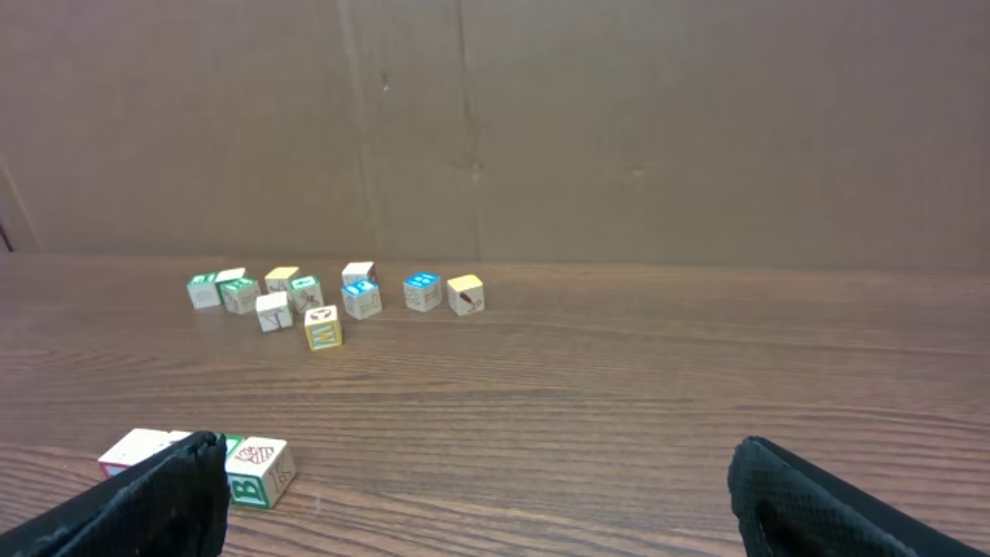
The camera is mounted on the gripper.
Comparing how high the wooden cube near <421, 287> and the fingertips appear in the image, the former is higher.
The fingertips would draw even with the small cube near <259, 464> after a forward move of 16.4 cm.
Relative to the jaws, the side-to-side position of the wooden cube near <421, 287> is 7.6 cm to the left.
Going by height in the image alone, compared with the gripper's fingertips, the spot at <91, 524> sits lower.
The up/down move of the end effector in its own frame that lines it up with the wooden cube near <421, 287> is 15.9 cm down.
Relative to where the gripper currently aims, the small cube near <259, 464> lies 14.7 cm to the left and 16.7 cm down.
